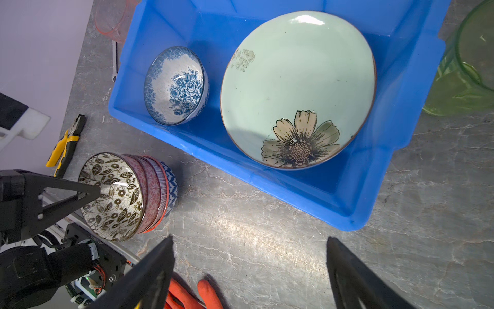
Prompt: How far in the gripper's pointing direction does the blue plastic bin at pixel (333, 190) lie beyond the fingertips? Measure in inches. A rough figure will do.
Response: 5

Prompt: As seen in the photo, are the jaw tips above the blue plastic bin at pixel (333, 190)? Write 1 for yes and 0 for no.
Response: 0

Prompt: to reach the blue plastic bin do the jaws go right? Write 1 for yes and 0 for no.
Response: 1

